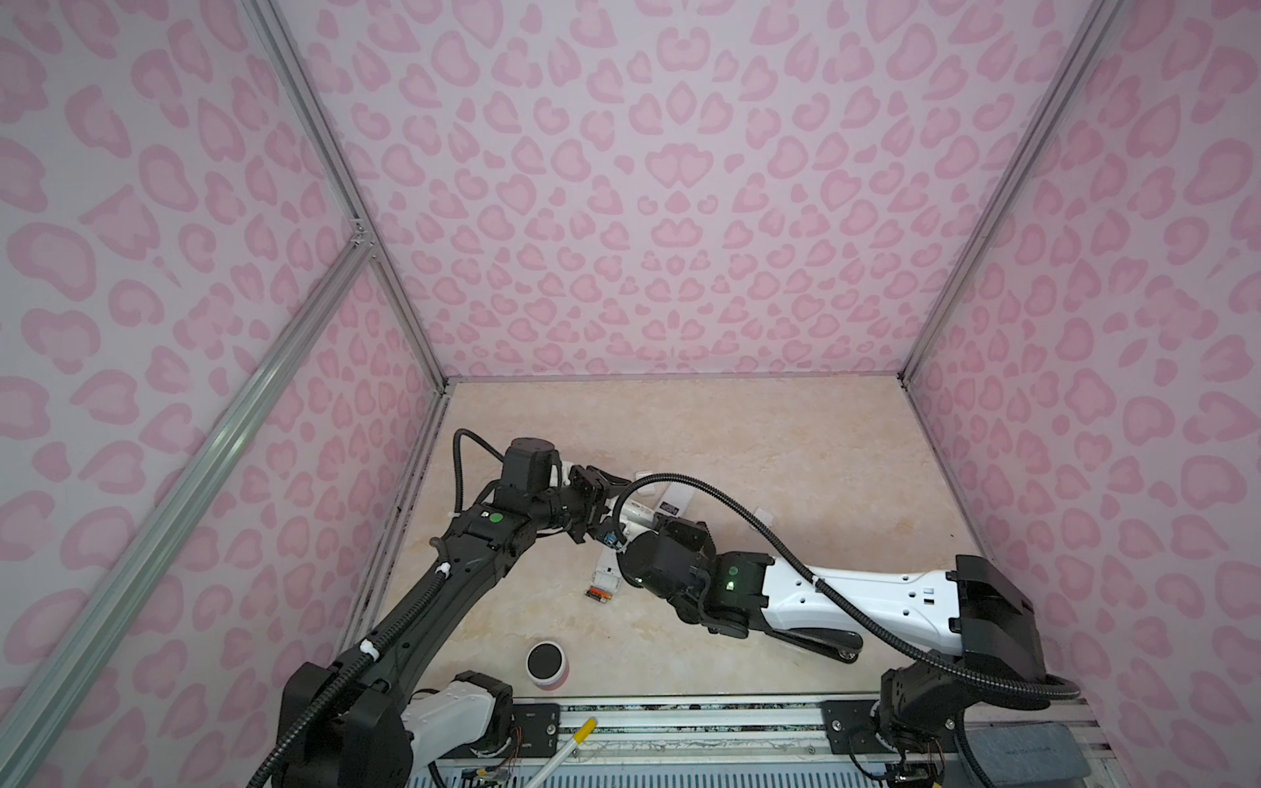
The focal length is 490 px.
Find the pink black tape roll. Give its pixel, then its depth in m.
(546, 664), 0.766 m
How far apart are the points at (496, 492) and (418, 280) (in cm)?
64.4
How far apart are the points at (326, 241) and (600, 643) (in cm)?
83.8
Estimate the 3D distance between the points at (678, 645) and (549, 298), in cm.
75.1
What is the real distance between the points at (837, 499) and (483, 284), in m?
0.872
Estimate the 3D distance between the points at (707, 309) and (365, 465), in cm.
78.6
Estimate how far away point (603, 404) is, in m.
1.180
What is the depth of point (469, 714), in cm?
59.8
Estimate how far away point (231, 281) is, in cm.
66.4
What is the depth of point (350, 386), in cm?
93.5
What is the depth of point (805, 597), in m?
0.499
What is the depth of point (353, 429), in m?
0.932
